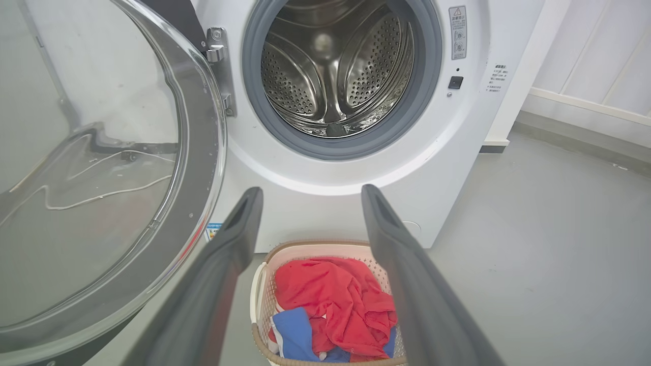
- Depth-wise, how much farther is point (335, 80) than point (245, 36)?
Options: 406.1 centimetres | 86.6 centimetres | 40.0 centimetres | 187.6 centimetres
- 40.0 centimetres
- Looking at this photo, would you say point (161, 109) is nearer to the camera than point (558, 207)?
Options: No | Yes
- Yes
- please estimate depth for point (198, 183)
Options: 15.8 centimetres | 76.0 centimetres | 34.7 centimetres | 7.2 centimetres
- 34.7 centimetres
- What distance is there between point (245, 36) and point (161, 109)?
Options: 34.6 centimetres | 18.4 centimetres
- 18.4 centimetres
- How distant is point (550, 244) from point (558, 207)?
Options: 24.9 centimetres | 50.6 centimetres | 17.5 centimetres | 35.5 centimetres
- 24.9 centimetres
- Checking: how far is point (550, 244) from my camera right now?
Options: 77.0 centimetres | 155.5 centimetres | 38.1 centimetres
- 77.0 centimetres
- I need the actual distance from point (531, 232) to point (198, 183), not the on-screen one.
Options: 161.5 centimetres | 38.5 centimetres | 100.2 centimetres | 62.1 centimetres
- 100.2 centimetres
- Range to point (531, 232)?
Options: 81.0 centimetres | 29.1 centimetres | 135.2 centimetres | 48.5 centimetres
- 81.0 centimetres
